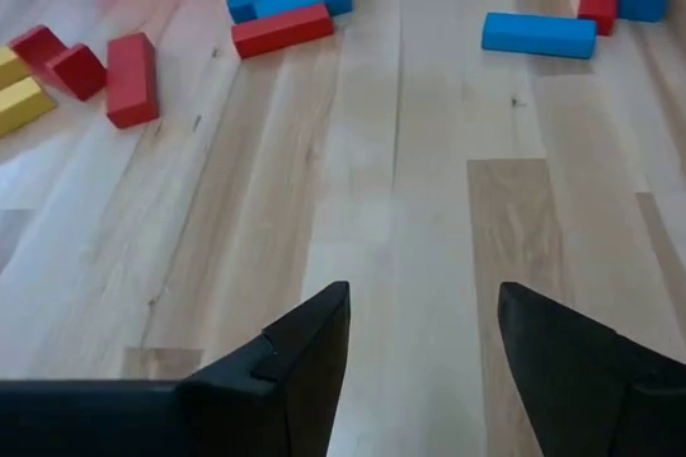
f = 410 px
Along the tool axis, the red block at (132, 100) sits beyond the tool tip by 7.7 inches.
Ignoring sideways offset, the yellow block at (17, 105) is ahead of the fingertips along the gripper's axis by 7.9 inches.
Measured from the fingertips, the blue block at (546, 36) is 9.7 inches away.
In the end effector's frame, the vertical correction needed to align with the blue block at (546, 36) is 3.4 inches up.
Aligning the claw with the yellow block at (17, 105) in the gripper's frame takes 10.7 inches left and 1.6 inches up.
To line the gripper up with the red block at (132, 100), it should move 7.3 inches left and 1.8 inches up.
